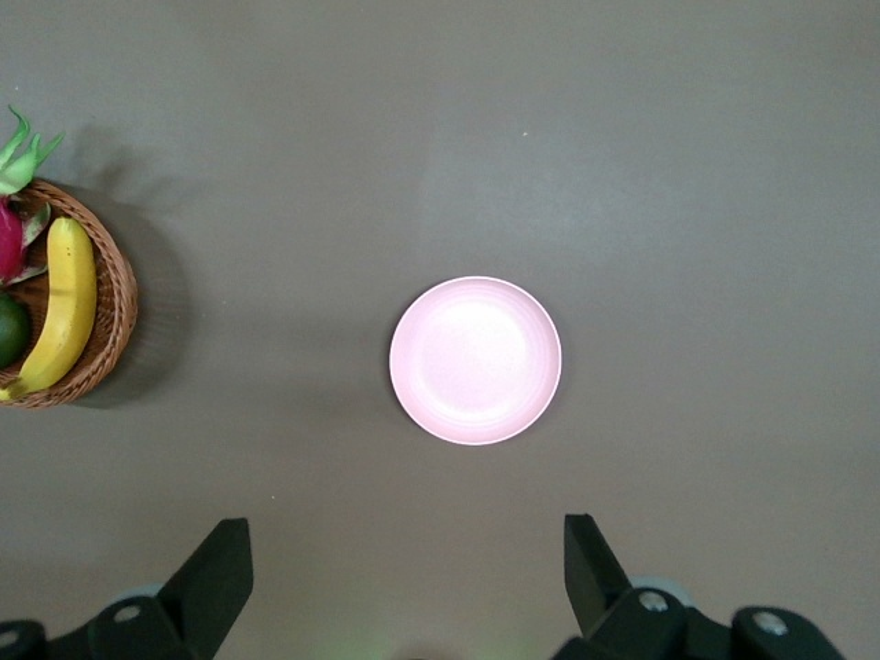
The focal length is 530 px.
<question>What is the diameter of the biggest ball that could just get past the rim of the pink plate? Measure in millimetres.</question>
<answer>179 mm</answer>
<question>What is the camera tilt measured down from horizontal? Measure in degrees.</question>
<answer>82 deg</answer>
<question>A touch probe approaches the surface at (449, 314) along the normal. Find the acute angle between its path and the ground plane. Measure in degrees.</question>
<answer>86 deg</answer>
